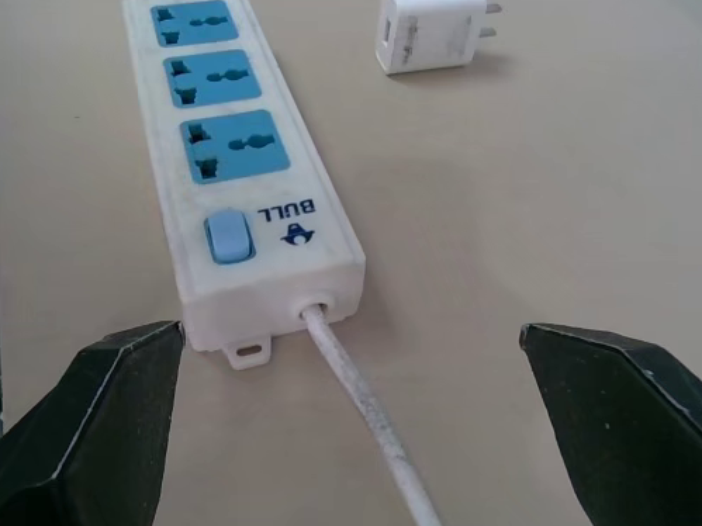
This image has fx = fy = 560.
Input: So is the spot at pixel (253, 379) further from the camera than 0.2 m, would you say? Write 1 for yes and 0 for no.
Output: 0
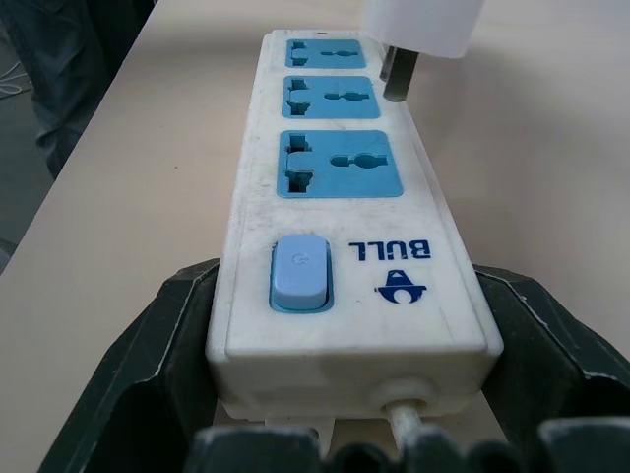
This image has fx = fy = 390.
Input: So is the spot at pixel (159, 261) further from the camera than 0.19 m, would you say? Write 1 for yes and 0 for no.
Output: 0
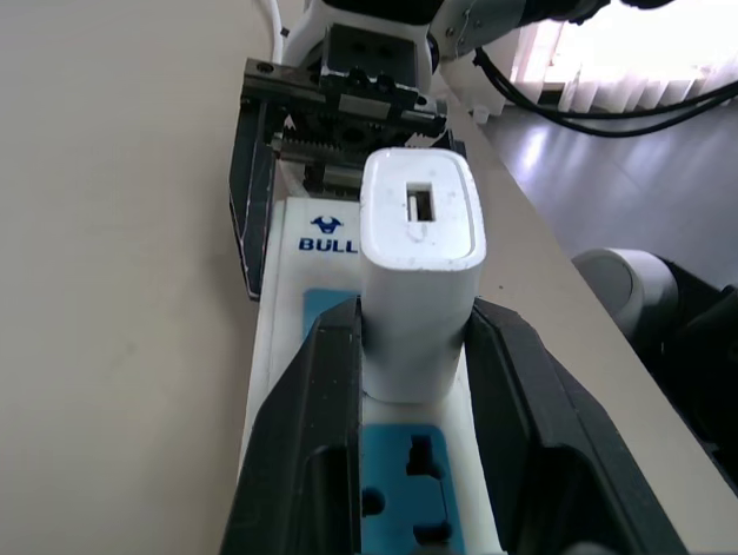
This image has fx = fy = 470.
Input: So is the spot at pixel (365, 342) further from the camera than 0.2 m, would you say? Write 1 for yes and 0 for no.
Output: 0
